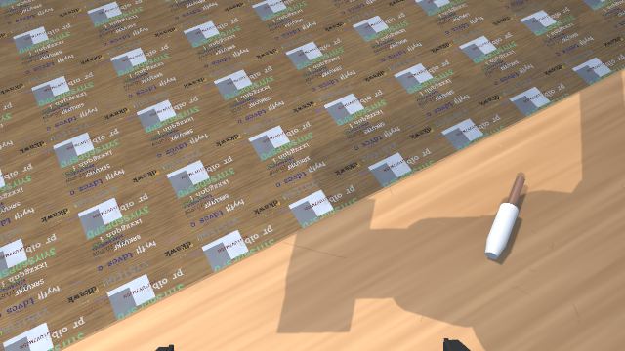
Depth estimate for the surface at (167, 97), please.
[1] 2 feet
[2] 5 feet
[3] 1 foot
2
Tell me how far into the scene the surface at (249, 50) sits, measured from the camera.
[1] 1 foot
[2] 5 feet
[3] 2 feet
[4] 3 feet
2
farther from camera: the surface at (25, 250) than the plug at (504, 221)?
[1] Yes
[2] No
1
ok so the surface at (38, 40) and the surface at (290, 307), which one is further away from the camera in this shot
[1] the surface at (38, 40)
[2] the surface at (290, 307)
1
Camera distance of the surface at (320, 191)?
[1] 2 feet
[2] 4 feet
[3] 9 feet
2
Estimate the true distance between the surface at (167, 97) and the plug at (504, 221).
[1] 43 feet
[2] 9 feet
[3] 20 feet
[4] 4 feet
4
